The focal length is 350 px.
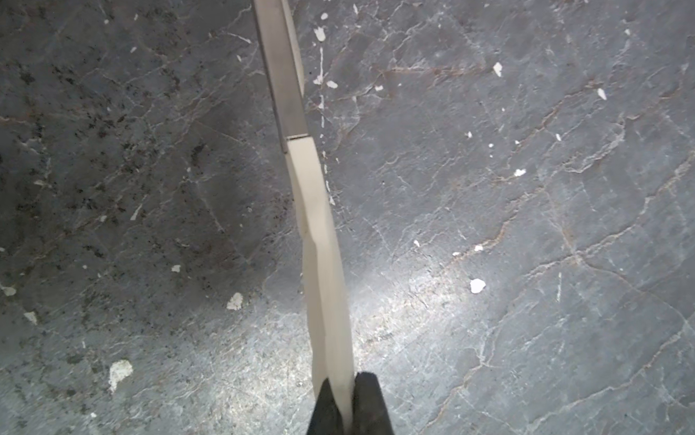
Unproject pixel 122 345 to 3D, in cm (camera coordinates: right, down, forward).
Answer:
(-9.0, 4.8, 14.4)

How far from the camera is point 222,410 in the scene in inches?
6.05

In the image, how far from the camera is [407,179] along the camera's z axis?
0.522 feet

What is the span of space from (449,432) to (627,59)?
195 mm

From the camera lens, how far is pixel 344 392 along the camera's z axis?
80 millimetres

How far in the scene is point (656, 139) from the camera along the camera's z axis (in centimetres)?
18.1

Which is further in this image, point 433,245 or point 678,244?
point 678,244

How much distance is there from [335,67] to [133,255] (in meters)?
0.110

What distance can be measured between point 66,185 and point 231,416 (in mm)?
109

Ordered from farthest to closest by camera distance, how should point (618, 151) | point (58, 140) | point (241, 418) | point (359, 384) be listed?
point (618, 151)
point (241, 418)
point (58, 140)
point (359, 384)

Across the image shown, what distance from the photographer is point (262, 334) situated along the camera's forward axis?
15.4cm

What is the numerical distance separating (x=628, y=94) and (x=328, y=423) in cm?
20.4

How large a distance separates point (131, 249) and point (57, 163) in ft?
0.132

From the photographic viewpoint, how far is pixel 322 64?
5.83 inches

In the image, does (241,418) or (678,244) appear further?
(678,244)

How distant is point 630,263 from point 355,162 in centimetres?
15.4

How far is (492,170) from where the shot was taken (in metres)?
0.166

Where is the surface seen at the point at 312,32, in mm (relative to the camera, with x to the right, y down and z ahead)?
(-15, -74, 146)

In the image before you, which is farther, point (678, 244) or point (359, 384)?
point (678, 244)

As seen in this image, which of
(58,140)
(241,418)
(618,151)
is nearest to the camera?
(58,140)

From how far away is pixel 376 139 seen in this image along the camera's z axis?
15.5 cm

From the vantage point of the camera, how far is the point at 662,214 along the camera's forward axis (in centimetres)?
18.6

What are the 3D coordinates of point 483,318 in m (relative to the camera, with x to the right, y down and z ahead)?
(0.065, 0.045, 0.172)
